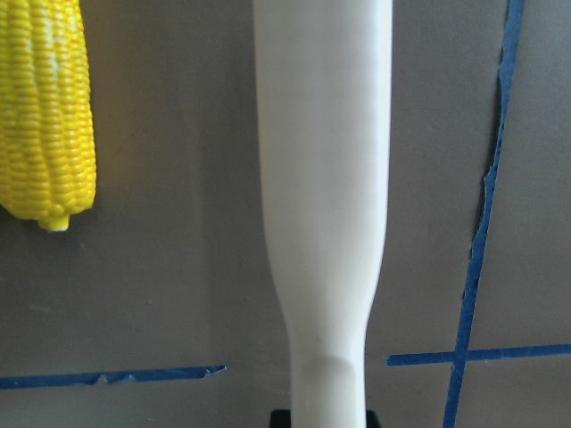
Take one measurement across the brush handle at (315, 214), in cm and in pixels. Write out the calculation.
Physical span ≈ 3.5 cm
Edge pixels: (263, 214), (385, 214)
Span in the image = 385 - 263 = 122 px
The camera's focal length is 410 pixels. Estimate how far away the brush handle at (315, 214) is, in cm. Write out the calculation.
Distance = focal length × physical span / span in the image = 410 × 3.5 / 122 = 11.8 cm
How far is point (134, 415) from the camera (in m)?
0.31
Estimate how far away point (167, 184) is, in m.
0.26
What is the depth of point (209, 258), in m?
0.28
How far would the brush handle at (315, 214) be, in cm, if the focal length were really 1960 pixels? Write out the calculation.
Distance = focal length × physical span / span in the image = 1960 × 3.5 / 122 = 56.2 cm
